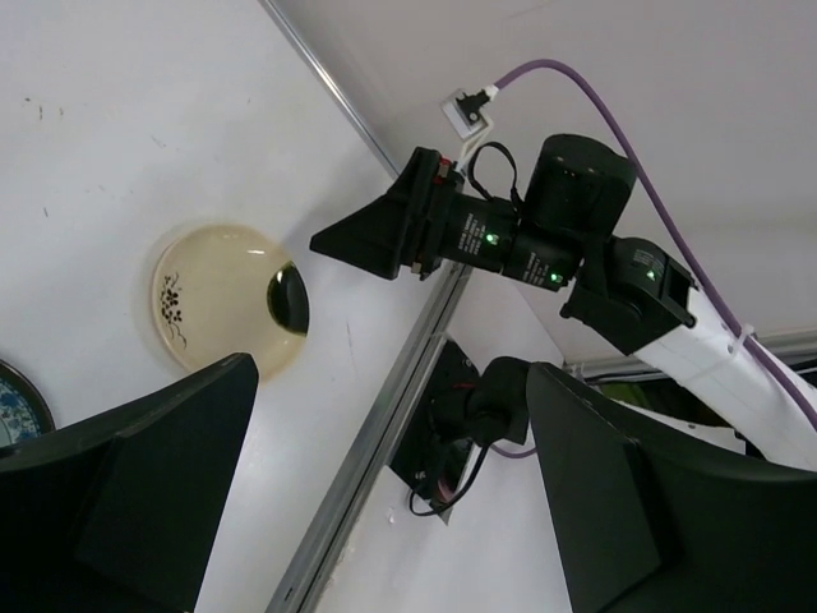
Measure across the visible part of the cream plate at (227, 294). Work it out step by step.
True size ≈ 14.3 cm
Opposite edges: (152, 291), (307, 308)
Size in the image = √((307 − 152)² + (308 − 291)²) = 156 px
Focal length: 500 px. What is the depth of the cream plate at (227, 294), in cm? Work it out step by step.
Distance = focal length × true size / size in the image = 500 × 14.3 / 156 = 45.8 cm
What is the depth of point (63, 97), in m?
0.395
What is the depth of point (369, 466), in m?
0.542
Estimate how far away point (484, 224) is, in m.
0.390
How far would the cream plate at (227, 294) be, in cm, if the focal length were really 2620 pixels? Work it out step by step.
Distance = focal length × true size / size in the image = 2620 × 14.3 / 156 = 240.2 cm
